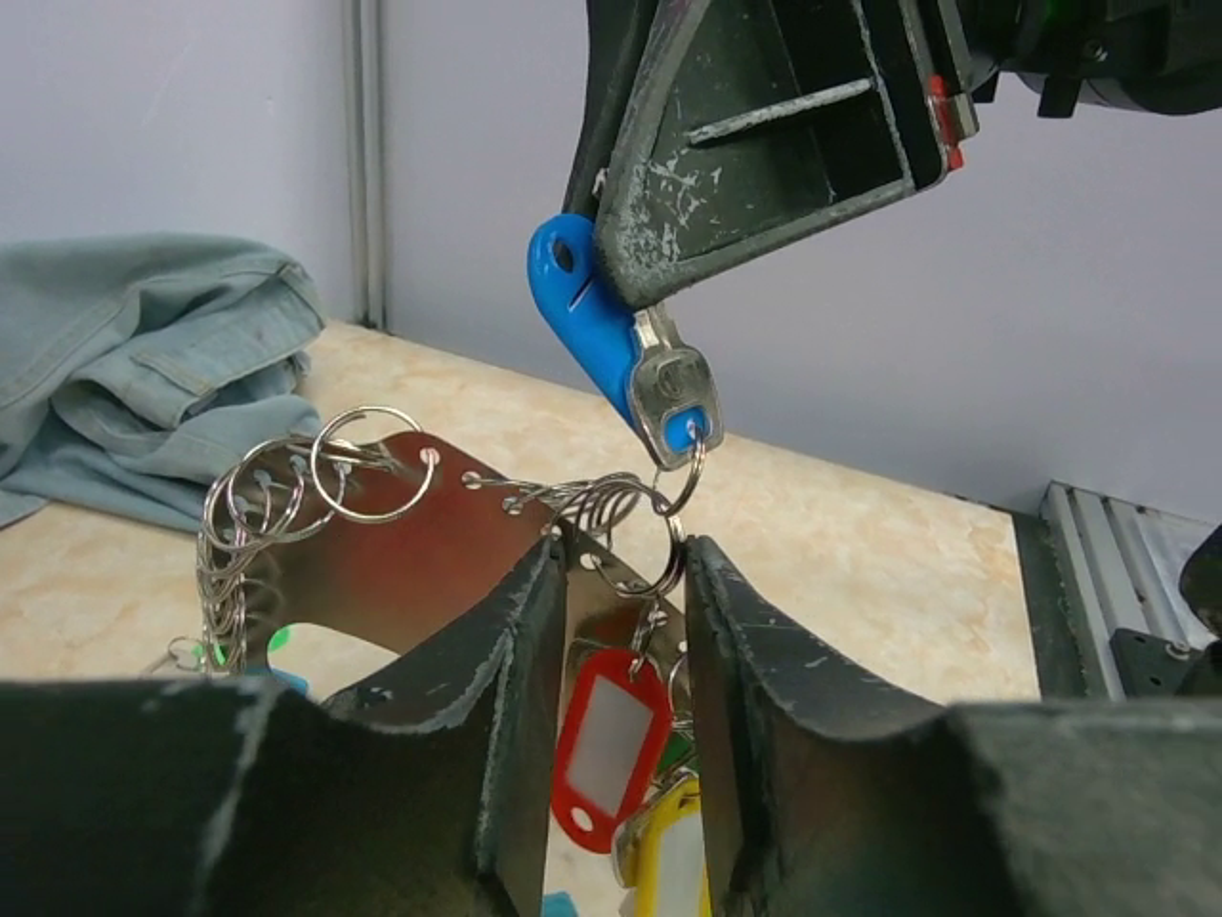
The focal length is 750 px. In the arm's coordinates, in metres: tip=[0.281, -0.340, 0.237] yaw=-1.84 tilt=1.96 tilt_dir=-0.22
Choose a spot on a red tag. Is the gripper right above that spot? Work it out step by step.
Red tag: at (617, 721)
Going straight down, the gripper lands at: (625, 555)
Error right in the picture ~ 0.002 m
Error up in the picture ~ -0.012 m
Picture right, in the arm's axes = (cos(yaw), sin(yaw)) = (cos(-1.84), sin(-1.84)) = (-0.266, -0.964)
Picture up, in the arm's axes = (-sin(yaw), cos(yaw)) = (0.964, -0.266)
Move = error right * picture right + error up * picture up = 0.002 * (-0.266, -0.964) + (-0.012) * (0.964, -0.266) = (-0.012, 0.001) m
Goal = tip + move = (0.281, -0.340) + (-0.012, 0.001) = (0.269, -0.339) m
Distance to move = sqrt((-0.012)**2 + 0.001**2) = 0.012 m
Lined up (within 0.02 m)? 0.012 < 0.02, so yes
